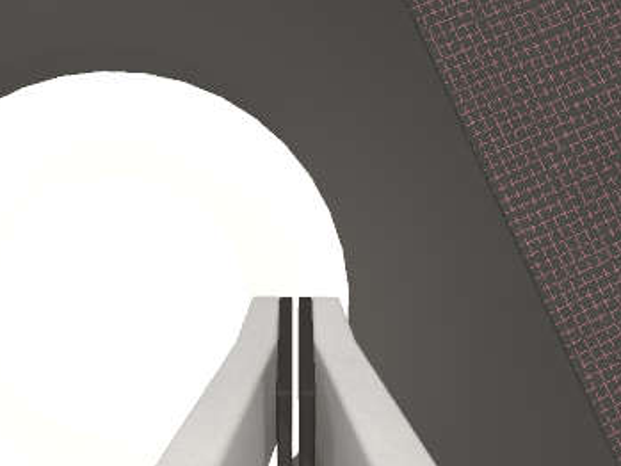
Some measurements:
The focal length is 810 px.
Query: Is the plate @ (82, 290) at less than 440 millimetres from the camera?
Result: Yes.
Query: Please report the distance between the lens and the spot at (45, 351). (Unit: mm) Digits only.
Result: 292
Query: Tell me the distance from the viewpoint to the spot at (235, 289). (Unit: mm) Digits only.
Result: 301
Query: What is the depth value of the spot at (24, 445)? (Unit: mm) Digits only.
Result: 282
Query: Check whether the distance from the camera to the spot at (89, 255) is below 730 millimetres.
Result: Yes.
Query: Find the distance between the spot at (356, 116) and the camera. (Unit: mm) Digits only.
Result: 317
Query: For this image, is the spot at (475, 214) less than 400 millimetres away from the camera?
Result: Yes.
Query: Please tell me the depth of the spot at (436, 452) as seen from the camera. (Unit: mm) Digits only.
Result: 303
